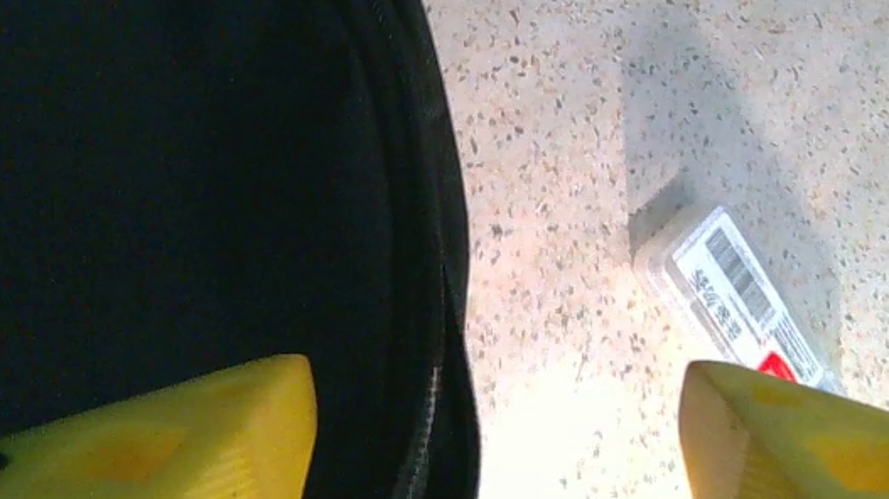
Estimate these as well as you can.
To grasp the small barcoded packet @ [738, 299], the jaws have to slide right.
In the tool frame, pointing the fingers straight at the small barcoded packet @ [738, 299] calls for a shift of 3.3 in to the right and 3.0 in down.
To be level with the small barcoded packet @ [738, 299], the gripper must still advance 4.6 in.
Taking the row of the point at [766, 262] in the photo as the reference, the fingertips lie below it.
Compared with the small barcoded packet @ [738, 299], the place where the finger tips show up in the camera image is lower.
